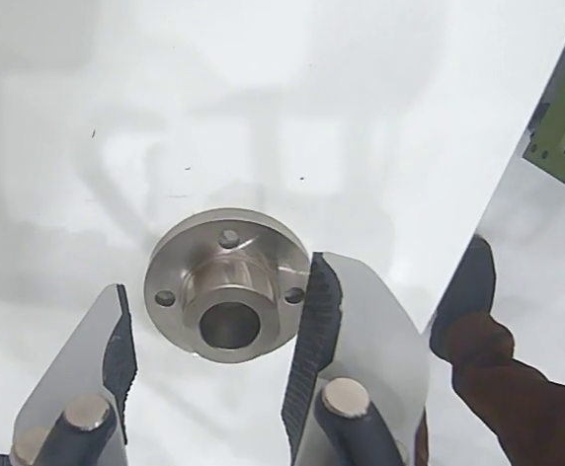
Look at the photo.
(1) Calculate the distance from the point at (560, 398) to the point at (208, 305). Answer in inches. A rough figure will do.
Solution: 27 inches.
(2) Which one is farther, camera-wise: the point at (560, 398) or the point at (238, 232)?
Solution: The point at (560, 398).
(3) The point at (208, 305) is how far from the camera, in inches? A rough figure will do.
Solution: 5 inches.
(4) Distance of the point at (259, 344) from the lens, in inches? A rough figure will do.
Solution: 6 inches.
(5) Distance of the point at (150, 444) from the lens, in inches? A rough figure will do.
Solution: 7 inches.
